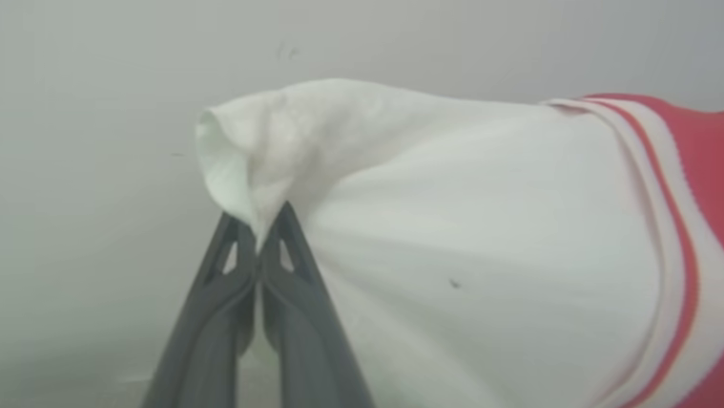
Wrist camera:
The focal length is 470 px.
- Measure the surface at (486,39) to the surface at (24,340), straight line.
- 0.602 m
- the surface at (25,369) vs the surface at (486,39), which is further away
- the surface at (25,369)
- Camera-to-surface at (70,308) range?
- 0.496 m
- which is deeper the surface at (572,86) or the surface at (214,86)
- the surface at (572,86)
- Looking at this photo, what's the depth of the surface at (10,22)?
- 0.323 m
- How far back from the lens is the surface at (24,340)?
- 0.503 m
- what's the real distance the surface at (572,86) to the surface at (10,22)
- 0.485 m
